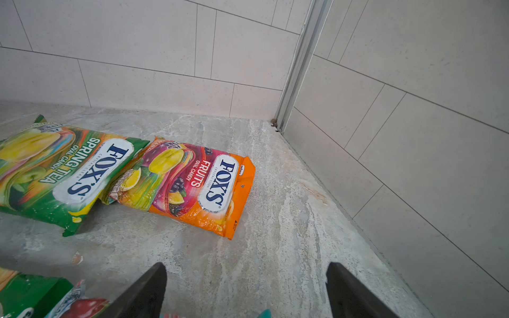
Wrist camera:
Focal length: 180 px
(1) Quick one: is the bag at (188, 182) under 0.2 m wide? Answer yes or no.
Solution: yes
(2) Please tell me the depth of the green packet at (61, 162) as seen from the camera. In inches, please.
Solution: 8.0 in
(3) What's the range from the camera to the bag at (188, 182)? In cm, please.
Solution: 22.4 cm
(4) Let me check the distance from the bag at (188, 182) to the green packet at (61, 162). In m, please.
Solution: 0.141 m
